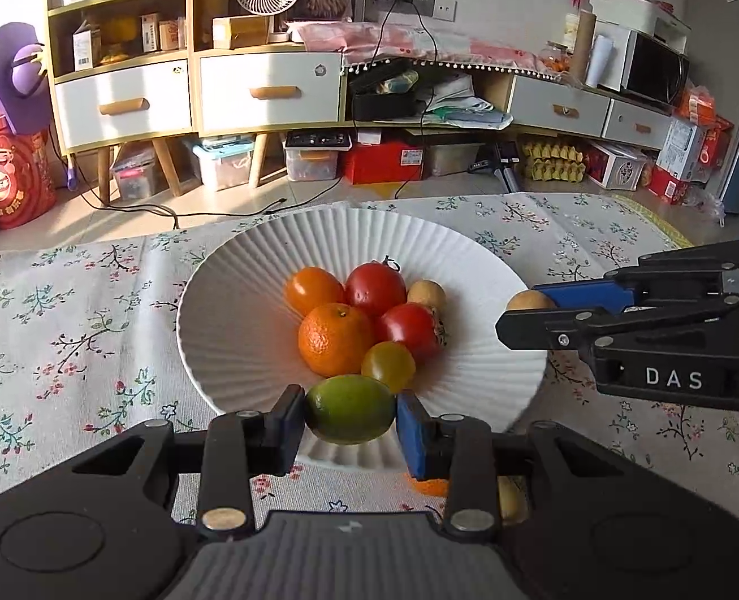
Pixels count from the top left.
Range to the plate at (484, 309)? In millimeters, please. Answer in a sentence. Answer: The depth of the plate at (484, 309) is 263 millimeters.
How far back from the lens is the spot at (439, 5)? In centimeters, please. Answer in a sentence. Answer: The z-distance from the camera to the spot at (439, 5) is 116 centimeters.
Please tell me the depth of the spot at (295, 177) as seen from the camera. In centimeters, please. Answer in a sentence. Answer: Looking through the camera, the spot at (295, 177) is about 118 centimeters away.
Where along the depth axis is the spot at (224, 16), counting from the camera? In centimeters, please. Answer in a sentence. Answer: The depth of the spot at (224, 16) is 91 centimeters.
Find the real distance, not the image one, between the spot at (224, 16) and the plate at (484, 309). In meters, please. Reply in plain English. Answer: Straight-line distance, the spot at (224, 16) to the plate at (484, 309): 1.12 meters.
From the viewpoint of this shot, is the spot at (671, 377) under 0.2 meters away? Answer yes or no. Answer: yes
